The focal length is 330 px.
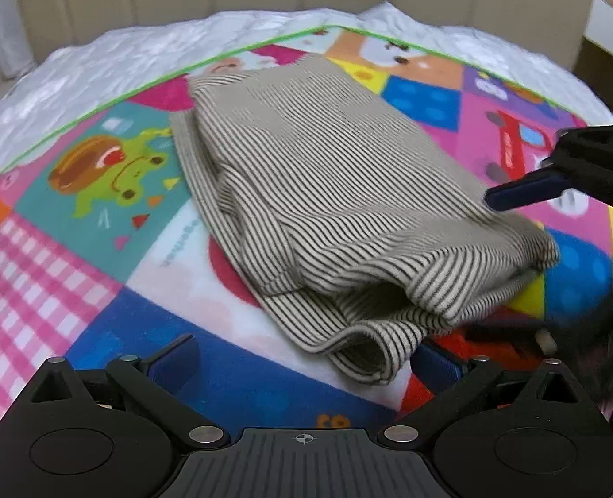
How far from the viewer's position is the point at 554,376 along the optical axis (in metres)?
0.07

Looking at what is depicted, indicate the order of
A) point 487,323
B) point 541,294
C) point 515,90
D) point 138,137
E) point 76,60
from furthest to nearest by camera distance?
point 76,60 → point 515,90 → point 138,137 → point 541,294 → point 487,323

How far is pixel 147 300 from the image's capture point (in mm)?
195

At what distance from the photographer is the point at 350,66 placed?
378 millimetres

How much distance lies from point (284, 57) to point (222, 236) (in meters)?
0.30

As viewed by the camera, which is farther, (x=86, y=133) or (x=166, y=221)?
(x=86, y=133)

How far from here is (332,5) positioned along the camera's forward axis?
1.732ft

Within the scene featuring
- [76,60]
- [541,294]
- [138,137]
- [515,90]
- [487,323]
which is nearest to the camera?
[487,323]

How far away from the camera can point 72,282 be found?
0.650 feet

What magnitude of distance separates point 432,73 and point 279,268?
371 mm

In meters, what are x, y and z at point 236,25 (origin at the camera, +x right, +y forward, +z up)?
(-0.124, 0.486, 0.402)

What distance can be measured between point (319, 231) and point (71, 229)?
211mm

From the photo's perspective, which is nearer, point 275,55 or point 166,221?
point 166,221

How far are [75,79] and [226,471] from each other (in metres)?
0.62

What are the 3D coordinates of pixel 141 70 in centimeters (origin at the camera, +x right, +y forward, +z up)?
(-24.4, 39.6, 26.8)

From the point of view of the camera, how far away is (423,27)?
0.50 meters

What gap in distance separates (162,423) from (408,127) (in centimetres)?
25.2

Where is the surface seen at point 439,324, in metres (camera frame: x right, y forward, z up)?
(0.061, 0.141, -0.035)

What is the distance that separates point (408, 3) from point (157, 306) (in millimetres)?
701

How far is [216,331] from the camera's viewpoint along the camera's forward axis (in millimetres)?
184

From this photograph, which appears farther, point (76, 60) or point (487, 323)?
point (76, 60)

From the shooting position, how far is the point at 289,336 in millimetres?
176

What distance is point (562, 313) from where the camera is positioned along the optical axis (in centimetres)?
18.7
